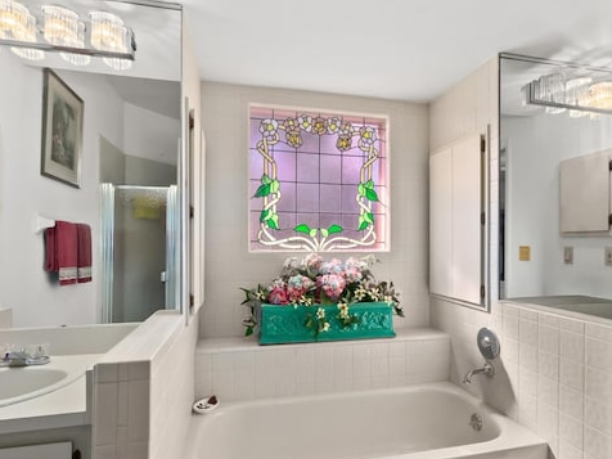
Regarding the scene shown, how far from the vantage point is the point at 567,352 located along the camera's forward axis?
1.52 metres

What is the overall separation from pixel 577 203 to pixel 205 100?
7.57 feet

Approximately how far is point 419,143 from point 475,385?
1664 mm

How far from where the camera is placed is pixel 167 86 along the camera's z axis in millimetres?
1745

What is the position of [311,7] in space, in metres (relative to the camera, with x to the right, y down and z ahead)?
(0.03, -0.94, 1.66)

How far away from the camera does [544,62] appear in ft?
6.62

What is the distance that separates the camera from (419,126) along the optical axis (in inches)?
107

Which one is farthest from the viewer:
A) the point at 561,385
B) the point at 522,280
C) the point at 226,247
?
the point at 226,247

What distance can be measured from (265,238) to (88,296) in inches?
43.5

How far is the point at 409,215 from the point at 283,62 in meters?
1.30

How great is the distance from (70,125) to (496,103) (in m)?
2.05

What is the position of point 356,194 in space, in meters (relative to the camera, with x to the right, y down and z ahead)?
(0.37, -0.24, 2.67)

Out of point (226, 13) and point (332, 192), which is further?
point (332, 192)

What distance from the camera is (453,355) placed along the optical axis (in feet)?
7.67

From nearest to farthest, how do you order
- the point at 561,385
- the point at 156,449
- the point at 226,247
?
the point at 156,449
the point at 561,385
the point at 226,247

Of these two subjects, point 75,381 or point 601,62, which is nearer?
point 75,381

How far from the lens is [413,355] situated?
91.2 inches

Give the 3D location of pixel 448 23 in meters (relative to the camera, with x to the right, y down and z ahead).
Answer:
(0.66, -0.94, 1.73)

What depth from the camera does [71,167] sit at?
1648 mm

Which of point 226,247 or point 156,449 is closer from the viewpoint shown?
point 156,449

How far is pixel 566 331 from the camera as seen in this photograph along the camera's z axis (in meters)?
1.54

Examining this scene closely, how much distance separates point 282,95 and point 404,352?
1.84 m

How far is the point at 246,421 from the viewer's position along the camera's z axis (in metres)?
2.05
